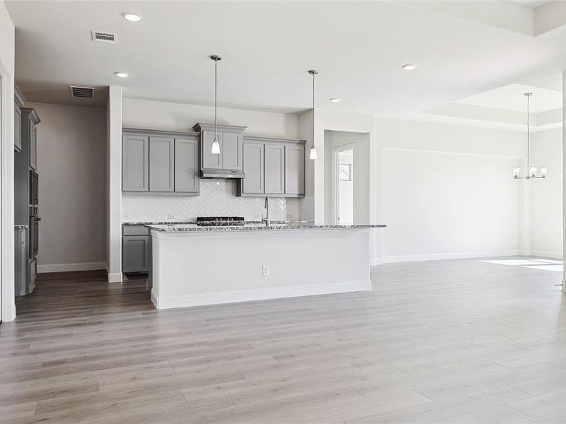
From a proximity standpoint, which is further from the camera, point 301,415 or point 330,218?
point 330,218

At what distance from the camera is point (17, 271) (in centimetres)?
511

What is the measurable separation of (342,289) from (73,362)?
11.2ft

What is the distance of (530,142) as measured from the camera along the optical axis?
10.3 metres

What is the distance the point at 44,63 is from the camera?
539 cm

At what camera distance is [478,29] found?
14.4ft

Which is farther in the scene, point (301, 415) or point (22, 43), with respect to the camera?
point (22, 43)

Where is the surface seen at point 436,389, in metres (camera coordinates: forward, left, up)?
(2.60, -0.90, -1.04)

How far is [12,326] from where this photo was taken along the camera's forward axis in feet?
13.0

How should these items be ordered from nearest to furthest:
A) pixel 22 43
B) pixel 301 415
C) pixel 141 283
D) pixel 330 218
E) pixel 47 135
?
1. pixel 301 415
2. pixel 22 43
3. pixel 141 283
4. pixel 47 135
5. pixel 330 218

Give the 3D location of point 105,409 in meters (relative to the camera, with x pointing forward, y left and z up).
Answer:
(2.34, 0.94, -1.04)

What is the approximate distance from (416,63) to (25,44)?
14.5 feet

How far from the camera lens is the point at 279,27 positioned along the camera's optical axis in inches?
173

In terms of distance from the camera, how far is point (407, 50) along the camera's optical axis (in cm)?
497

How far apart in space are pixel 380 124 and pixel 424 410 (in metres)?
7.05

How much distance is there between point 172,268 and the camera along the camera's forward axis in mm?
4772

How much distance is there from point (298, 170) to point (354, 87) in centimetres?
206

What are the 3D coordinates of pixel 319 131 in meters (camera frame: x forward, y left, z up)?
(7.93, -0.65, 1.43)

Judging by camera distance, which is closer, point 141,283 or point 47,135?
point 141,283

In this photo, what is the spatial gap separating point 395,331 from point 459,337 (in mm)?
516

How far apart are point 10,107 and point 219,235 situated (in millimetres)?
2351

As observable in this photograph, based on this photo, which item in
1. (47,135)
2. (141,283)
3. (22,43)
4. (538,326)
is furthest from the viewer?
(47,135)

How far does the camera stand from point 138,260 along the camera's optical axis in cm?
683
